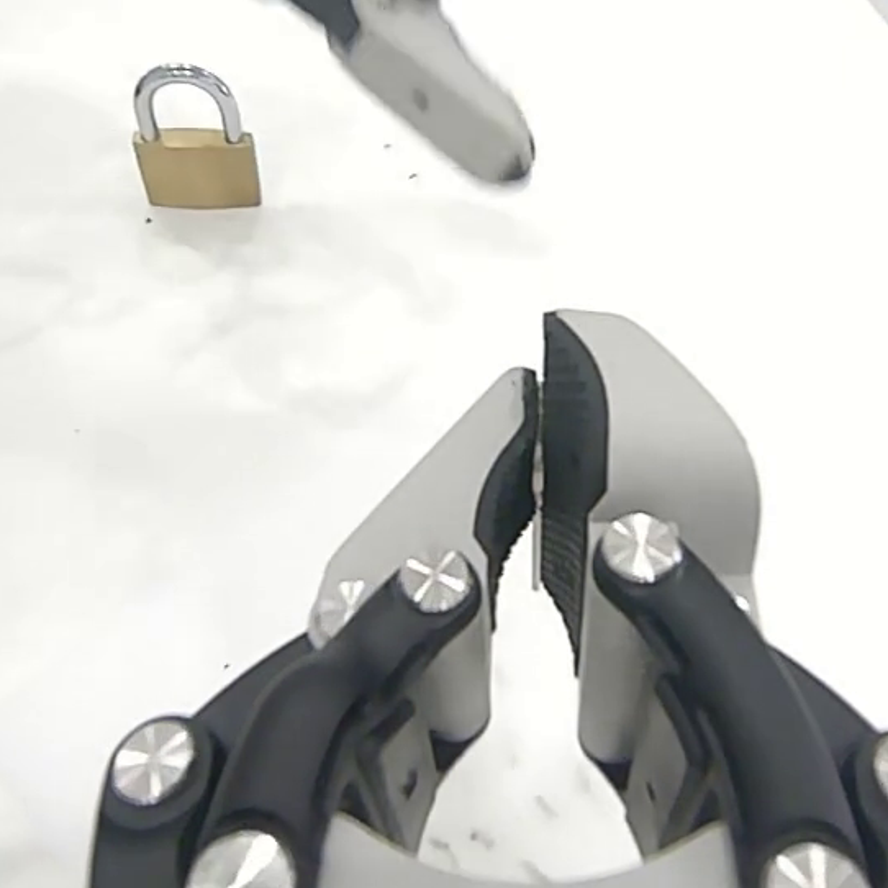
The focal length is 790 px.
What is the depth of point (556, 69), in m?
0.425
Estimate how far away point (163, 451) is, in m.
0.252
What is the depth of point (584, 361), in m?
0.106
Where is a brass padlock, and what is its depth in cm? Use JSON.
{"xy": [185, 166], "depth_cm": 31.3}
